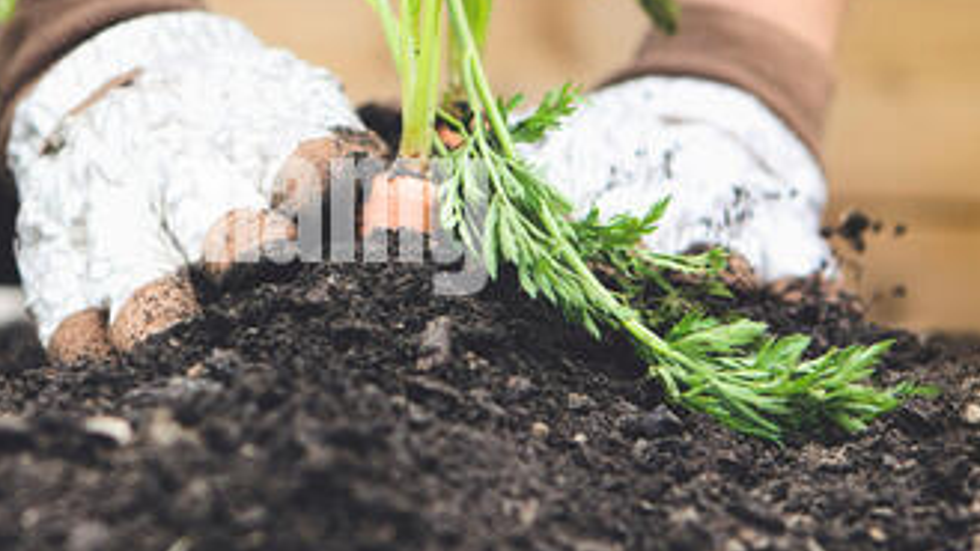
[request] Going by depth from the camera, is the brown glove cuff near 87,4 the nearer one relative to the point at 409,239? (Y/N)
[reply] N.
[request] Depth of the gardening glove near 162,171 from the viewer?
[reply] Looks like 22.2 inches.
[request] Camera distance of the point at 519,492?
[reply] Roughly 17.9 inches from the viewpoint.
